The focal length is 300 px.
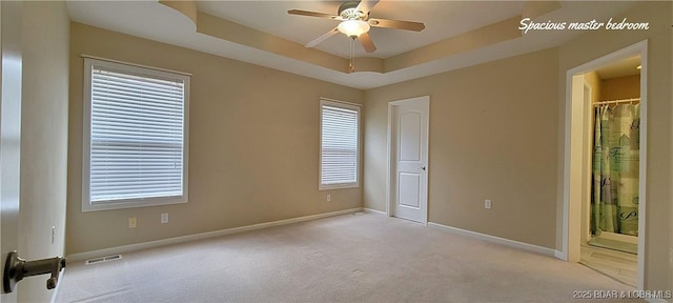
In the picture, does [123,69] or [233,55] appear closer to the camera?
[123,69]

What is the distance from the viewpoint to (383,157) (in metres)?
5.63

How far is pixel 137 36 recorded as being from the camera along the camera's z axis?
11.1ft

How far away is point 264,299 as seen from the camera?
93.7 inches

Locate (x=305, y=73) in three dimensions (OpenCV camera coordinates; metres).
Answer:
(-0.49, -1.24, 4.80)

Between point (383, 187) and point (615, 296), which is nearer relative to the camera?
point (615, 296)

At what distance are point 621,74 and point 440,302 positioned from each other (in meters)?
4.80

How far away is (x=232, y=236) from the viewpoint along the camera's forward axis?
13.2 ft

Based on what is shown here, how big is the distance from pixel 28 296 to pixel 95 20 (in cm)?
271

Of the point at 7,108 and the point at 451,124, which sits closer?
the point at 7,108

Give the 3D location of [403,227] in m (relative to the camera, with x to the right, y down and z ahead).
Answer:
(1.03, 1.18, 4.69)

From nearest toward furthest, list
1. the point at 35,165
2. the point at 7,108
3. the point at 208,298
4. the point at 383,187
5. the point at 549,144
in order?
the point at 7,108 < the point at 35,165 < the point at 208,298 < the point at 549,144 < the point at 383,187

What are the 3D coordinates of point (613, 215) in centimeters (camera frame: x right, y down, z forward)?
(393, 90, 430)

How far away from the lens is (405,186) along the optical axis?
5.30m

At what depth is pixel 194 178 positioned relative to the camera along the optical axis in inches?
151

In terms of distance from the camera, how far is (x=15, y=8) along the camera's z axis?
0.61 m

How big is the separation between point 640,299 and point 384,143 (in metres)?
3.77

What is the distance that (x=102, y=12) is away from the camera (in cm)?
285

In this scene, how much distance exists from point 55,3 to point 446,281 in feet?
12.4

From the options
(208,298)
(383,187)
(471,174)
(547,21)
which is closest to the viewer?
(208,298)

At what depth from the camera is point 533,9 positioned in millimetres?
2871

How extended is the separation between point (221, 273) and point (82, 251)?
1.56 m

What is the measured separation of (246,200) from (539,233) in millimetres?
3795
